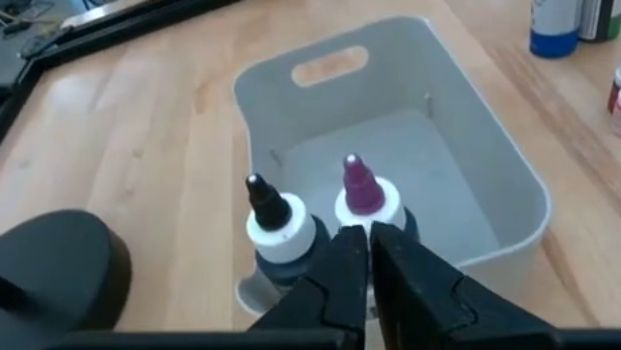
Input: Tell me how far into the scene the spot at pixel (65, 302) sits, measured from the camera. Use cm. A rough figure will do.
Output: 28
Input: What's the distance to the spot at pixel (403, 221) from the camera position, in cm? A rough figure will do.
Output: 18
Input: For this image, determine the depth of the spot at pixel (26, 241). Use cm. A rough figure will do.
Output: 34
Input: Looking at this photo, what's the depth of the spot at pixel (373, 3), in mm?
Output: 471
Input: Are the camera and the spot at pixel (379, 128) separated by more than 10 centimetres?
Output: Yes.
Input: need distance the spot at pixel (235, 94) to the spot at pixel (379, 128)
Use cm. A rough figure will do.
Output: 11
